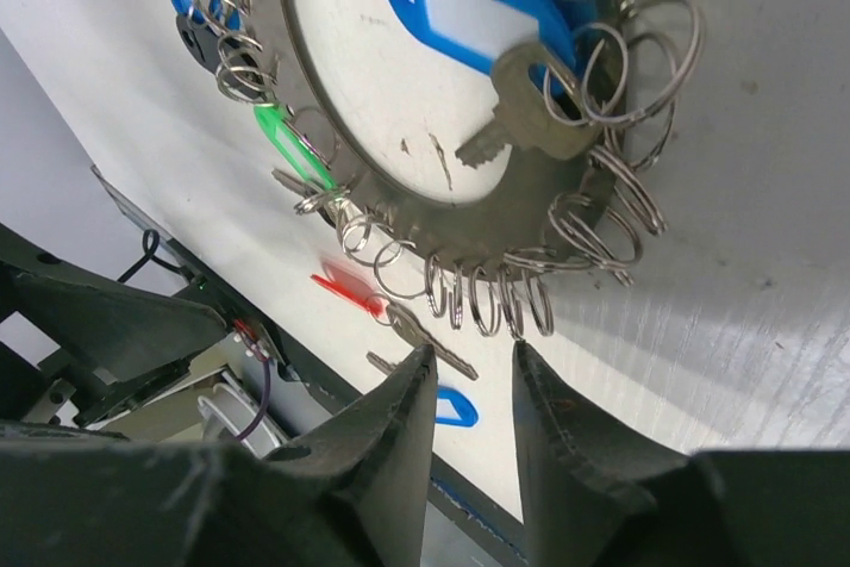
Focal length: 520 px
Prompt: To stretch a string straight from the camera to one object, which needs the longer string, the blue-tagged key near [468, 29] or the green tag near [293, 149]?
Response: The green tag.

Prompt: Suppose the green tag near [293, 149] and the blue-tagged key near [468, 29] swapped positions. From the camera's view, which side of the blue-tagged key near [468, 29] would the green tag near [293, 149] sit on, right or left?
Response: Right.

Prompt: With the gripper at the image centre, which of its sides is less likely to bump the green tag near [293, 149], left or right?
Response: Right.

